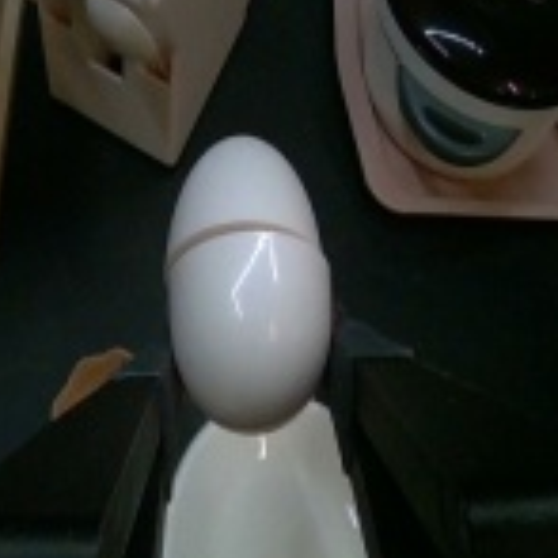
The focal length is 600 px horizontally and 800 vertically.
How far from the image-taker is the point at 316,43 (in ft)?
1.163

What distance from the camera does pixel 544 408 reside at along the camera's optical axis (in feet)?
0.966

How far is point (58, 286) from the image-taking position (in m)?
0.272

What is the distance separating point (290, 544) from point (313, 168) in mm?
146

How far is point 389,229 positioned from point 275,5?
0.129 metres

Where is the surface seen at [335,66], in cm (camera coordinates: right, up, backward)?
(3.3, 9.3, -35.0)

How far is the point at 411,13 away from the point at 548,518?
231 millimetres

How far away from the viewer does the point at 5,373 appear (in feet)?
0.830

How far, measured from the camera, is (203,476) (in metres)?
0.249

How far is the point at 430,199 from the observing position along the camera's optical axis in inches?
12.50

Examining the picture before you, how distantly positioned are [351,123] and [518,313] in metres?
0.112

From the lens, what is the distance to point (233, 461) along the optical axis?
0.256 m

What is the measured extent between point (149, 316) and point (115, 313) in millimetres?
16

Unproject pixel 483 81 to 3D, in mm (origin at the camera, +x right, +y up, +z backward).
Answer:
(90, 65, -269)

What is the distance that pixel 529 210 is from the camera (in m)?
0.330

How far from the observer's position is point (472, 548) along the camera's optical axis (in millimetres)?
74

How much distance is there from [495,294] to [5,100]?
0.262 m

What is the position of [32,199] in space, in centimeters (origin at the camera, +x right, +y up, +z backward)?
(-12.3, 3.0, -28.5)
